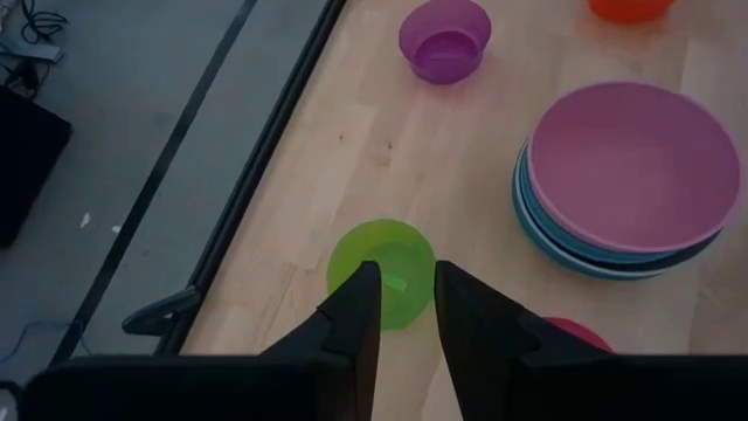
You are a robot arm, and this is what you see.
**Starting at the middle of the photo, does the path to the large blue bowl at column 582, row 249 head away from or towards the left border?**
away from

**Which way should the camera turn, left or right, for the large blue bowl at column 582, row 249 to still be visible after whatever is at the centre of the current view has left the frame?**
right

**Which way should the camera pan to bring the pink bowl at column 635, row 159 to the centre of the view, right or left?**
right

